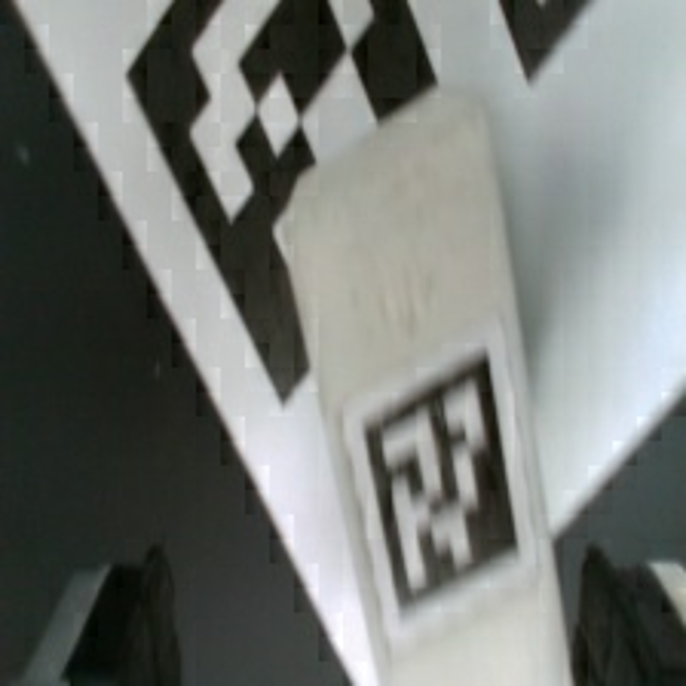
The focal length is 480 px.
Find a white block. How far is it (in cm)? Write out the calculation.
Location: (396, 246)
Opposite edges: (325, 419), (521, 384)
Size in the image = √((521 − 325)² + (419 − 384)²) = 199 px
Actual size ≈ 3.1 cm
Depth = focal length × actual size / size in the image = 480 × 3.1 / 199 = 7.5 cm
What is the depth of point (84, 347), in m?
0.104
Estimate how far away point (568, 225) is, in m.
0.100
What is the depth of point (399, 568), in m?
0.079
